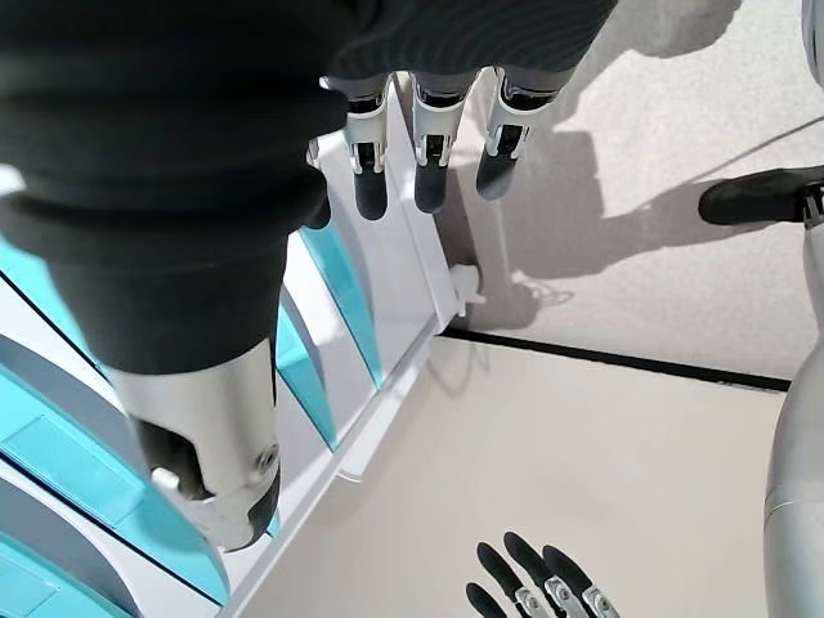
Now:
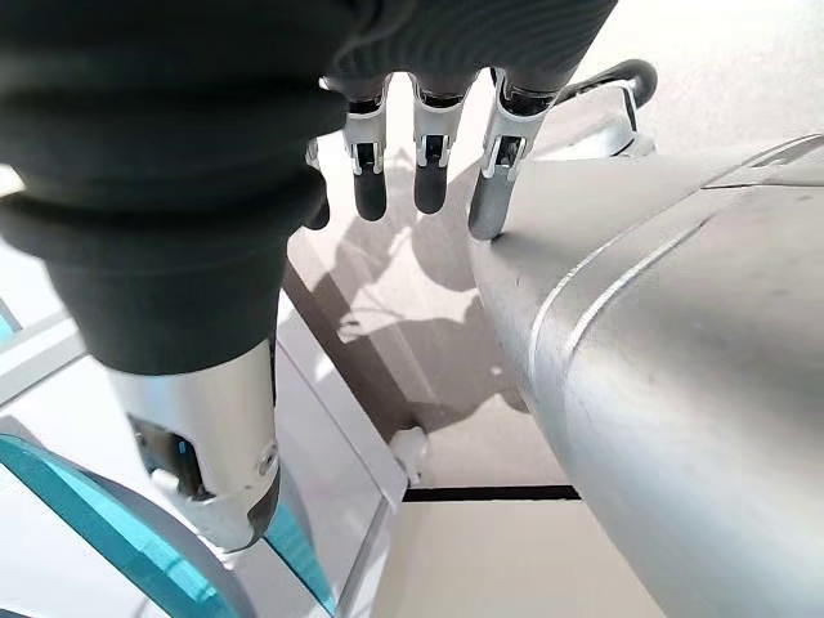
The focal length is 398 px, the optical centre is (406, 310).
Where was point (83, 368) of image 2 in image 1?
hidden
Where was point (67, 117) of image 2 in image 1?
on the gripper
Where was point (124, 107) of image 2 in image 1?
on the gripper
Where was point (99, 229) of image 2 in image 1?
on the gripper
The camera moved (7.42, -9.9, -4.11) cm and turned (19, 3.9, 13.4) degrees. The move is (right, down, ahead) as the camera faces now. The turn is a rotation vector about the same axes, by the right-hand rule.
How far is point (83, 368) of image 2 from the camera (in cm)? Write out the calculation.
Same point in image 1: hidden, so can't triangulate
Depth by eye ≈ 41.1 cm
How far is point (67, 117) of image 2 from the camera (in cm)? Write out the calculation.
Same point in image 1: it moves with the camera, so can't triangulate
Depth by eye ≈ 3.9 cm
